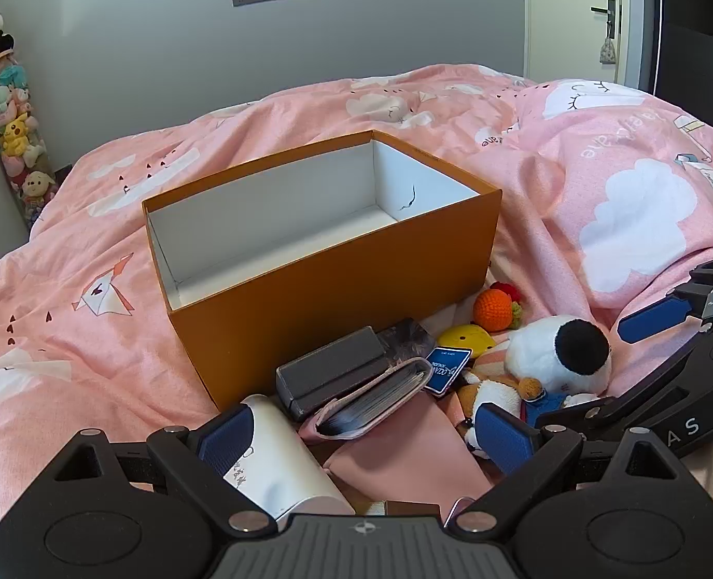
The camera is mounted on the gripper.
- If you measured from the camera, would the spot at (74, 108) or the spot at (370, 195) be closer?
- the spot at (370, 195)
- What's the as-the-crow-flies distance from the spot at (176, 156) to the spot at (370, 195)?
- 44.2 cm
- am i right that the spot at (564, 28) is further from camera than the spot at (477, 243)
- yes
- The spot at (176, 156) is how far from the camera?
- 69.7 cm
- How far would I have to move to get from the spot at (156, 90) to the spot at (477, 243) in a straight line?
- 203.9 cm
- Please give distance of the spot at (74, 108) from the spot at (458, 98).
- 191.8 cm
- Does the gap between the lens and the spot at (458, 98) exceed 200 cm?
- no
